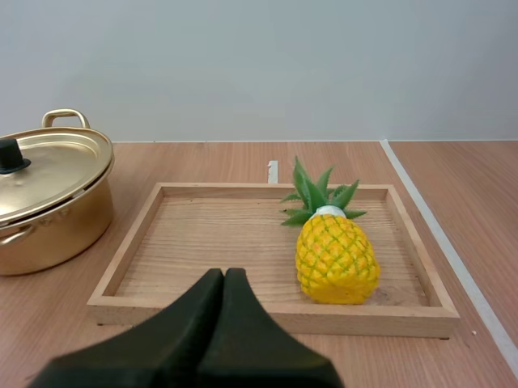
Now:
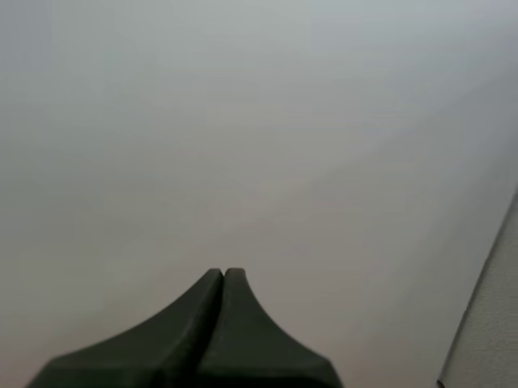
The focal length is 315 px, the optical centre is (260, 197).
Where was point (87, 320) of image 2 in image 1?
[130, 24]
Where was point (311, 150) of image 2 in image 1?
out of view
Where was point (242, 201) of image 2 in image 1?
out of view
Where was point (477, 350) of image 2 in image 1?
out of view
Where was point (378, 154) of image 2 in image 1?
out of view
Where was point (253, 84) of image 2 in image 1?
out of view
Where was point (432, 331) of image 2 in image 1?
out of view
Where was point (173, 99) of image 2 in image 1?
out of view
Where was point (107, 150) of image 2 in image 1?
out of view
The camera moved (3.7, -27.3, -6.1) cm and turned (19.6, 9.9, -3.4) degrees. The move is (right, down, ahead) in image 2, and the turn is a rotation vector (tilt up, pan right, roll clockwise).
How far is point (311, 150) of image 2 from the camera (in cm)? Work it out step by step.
In image 1: out of view, so can't triangulate
Depth: about 39.0 cm
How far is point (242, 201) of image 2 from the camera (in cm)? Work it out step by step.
In image 1: out of view, so can't triangulate
Depth: about 40.9 cm
